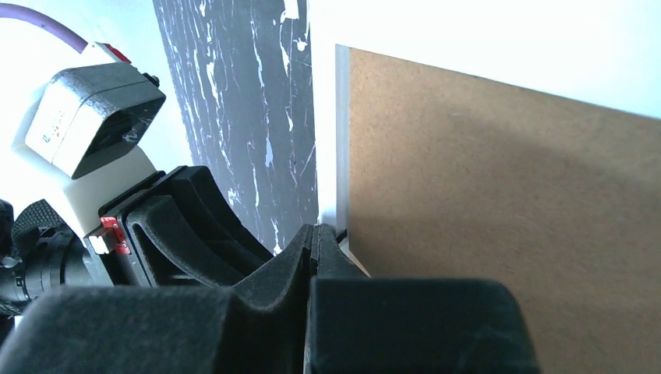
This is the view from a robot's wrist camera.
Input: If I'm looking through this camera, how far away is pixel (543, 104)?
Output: The camera is 0.062 meters from pixel (543, 104).
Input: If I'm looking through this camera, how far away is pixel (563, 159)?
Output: The camera is 0.063 meters from pixel (563, 159).
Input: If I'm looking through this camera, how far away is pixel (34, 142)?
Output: The camera is 0.137 meters from pixel (34, 142).
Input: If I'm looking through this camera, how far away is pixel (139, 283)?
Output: The camera is 0.163 meters from pixel (139, 283).
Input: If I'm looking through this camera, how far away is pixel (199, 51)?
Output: The camera is 0.319 meters from pixel (199, 51).
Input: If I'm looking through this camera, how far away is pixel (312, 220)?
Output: The camera is 0.205 meters from pixel (312, 220).
